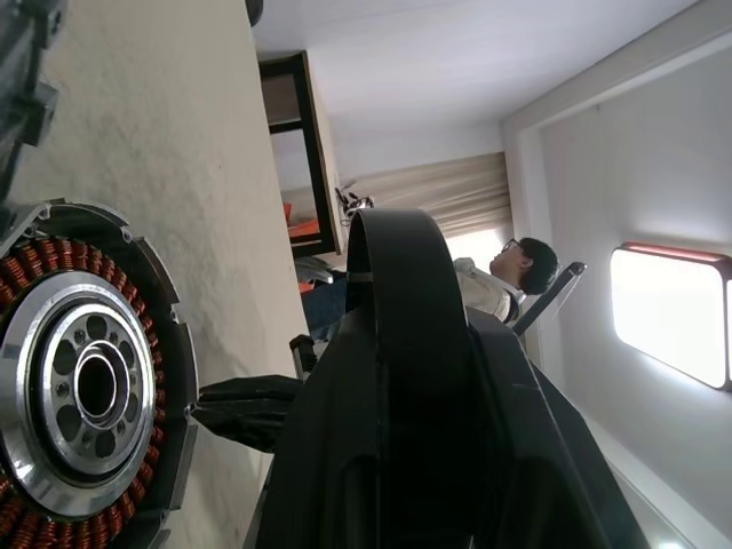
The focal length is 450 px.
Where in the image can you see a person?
[503,276]

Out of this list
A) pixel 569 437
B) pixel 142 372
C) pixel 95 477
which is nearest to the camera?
pixel 569 437

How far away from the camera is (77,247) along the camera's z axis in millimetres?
138

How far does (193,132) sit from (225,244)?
86mm

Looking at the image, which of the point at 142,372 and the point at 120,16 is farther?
the point at 120,16

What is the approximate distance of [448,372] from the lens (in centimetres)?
7.3

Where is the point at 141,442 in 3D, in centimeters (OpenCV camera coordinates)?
(-7.7, 5.6, 15.3)

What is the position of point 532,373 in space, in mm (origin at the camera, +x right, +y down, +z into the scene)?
(26, 15, 69)

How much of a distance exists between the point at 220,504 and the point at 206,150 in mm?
251

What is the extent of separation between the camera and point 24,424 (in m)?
0.11

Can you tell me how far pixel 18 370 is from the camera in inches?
4.31

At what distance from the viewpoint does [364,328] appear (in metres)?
0.08

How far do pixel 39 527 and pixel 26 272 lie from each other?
0.210 feet

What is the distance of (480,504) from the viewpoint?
0.216ft

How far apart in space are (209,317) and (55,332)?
174 millimetres

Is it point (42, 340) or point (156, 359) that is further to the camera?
point (156, 359)

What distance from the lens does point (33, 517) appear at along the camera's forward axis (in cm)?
10.9

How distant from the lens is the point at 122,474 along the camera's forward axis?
14.1 centimetres
